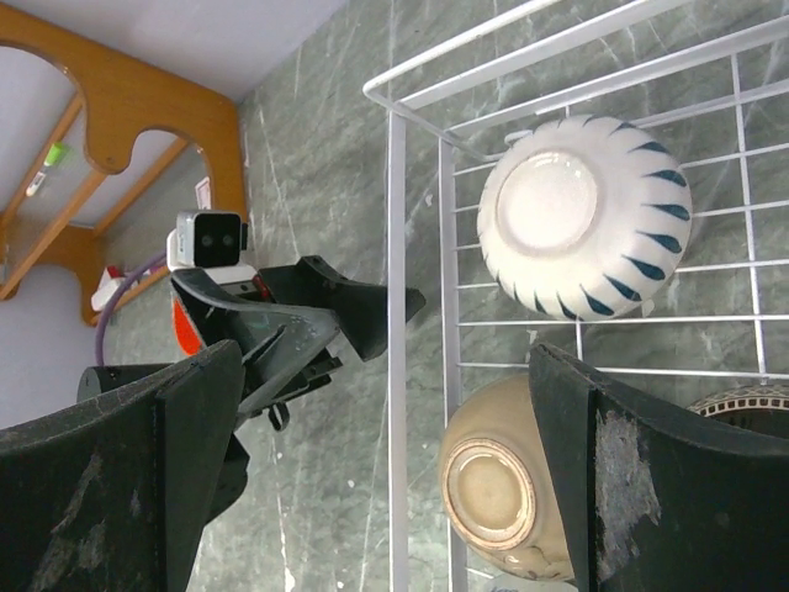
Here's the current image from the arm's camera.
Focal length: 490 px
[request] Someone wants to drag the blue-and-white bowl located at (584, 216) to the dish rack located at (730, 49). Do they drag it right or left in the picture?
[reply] right
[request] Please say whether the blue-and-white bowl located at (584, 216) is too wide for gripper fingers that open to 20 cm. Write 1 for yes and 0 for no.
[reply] 0
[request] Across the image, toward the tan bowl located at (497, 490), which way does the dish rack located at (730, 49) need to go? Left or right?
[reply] left
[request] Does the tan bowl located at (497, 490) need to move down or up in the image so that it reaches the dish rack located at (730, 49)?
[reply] up
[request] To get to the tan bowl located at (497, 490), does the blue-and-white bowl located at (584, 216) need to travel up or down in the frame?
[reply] down
